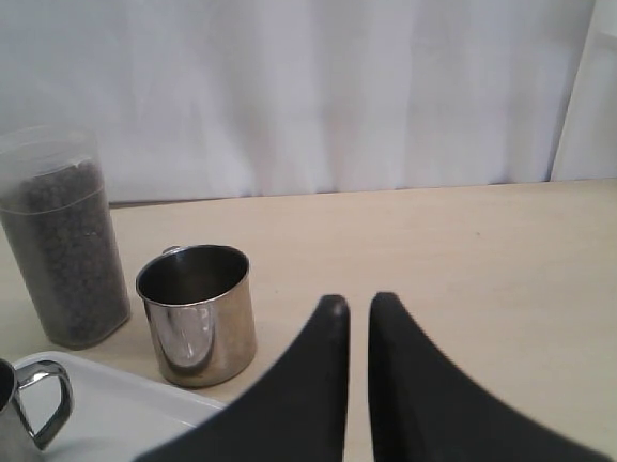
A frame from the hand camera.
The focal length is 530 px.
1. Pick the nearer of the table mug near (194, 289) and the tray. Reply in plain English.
Closer: the tray
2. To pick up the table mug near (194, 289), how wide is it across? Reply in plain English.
Roughly 0.076m.
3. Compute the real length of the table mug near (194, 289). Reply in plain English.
Probably 0.110m.
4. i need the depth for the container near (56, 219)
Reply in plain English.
Maybe 0.395m.
